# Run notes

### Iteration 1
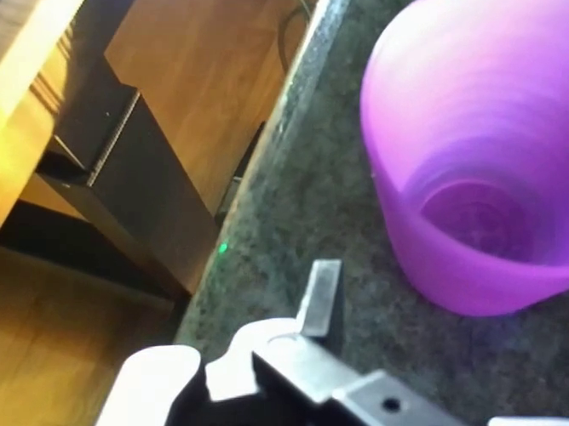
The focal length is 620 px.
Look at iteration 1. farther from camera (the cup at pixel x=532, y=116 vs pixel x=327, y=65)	pixel x=327, y=65

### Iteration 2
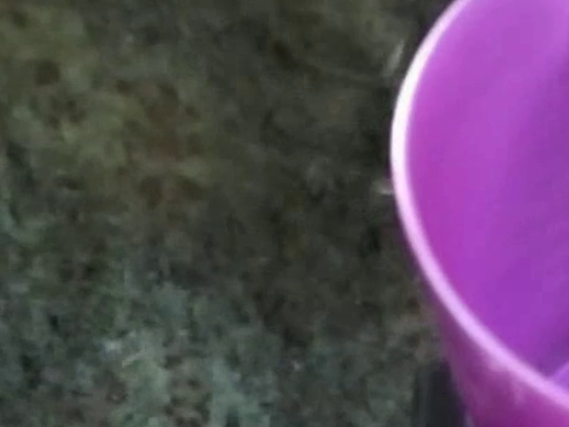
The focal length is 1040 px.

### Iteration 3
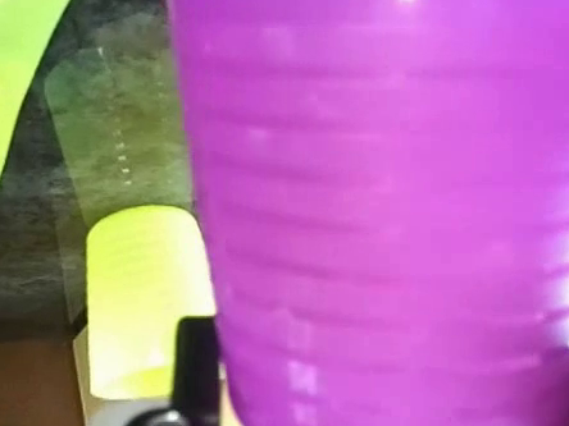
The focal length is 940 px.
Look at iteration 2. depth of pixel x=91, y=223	198 mm

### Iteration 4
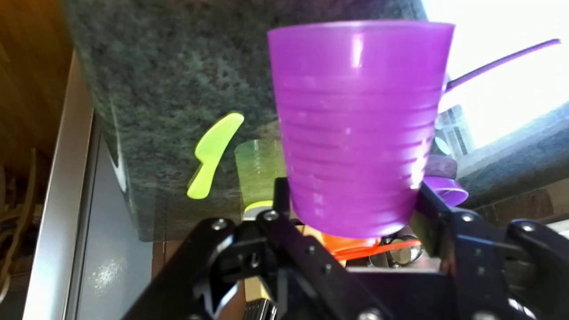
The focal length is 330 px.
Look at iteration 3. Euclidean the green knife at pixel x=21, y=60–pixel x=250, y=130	216 mm

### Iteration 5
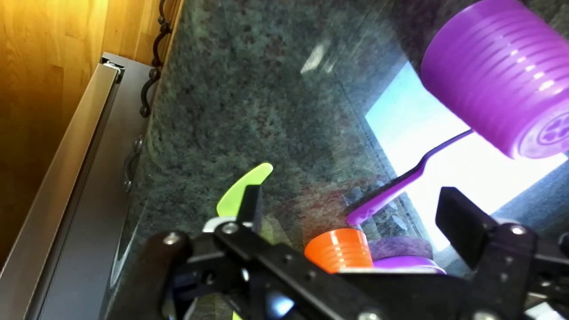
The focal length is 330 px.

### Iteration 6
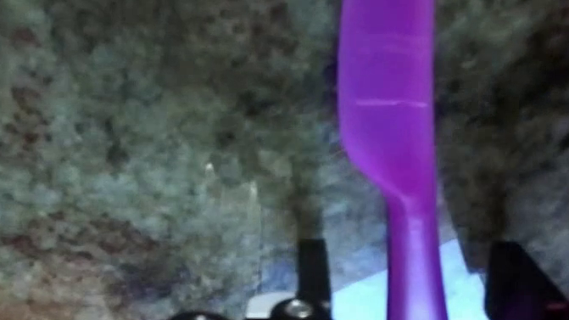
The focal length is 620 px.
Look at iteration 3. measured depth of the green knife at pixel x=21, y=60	316 mm
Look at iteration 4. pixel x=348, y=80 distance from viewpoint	104 mm
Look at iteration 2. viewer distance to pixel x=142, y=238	198 mm
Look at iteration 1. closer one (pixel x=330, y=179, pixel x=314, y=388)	pixel x=314, y=388
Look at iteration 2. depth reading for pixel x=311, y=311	198 mm
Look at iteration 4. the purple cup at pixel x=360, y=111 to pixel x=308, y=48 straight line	27 mm
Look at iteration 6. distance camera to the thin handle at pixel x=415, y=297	152 mm
